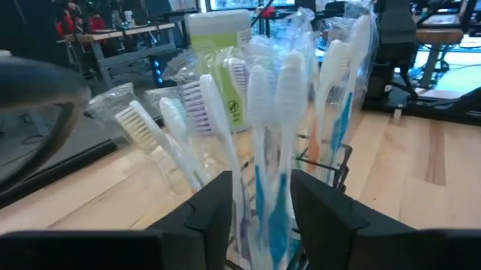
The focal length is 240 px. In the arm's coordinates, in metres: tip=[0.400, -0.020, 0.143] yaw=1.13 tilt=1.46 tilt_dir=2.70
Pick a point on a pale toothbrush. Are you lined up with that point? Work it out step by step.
Pale toothbrush: pixel (258, 88)
Where the gripper would land if lowered vertically: (264, 207)
Gap right in the image ≈ -0.001 m
Gap up in the image ≈ 0.026 m
Image right, in the arm's axes = (cos(yaw), sin(yaw)) = (cos(1.13), sin(1.13)) = (0.427, 0.904)
Image up, in the arm's axes = (-sin(yaw), cos(yaw)) = (-0.904, 0.427)
Move = gap right × image right + gap up × image up = -0.001 × (0.427, 0.904) + 0.026 × (-0.904, 0.427) = (-0.024, 0.010) m
New position = tip + move = (0.400, -0.020) + (-0.024, 0.010) = (0.376, -0.010) m
Length of the move = √((-0.024)² + 0.010²) = 0.026 m
Lined up (within 0.02 m)? 0.026 ≥ 0.02, so no
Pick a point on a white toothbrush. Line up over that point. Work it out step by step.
White toothbrush: pixel (203, 100)
Where the gripper would land if lowered vertically: (264, 207)
Gap right in the image ≈ -0.027 m
Gap up in the image ≈ 0.022 m
Image right, in the arm's axes = (cos(yaw), sin(yaw)) = (cos(1.13), sin(1.13)) = (0.427, 0.904)
Image up, in the arm's axes = (-sin(yaw), cos(yaw)) = (-0.904, 0.427)
Move = gap right × image right + gap up × image up = -0.027 × (0.427, 0.904) + 0.022 × (-0.904, 0.427) = (-0.031, -0.015) m
New position = tip + move = (0.400, -0.020) + (-0.031, -0.015) = (0.369, -0.035) m
Length of the move = √((-0.031)² + (-0.015)²) = 0.034 m
Lined up already (within 0.02 m)? 0.034 ≥ 0.02, so no
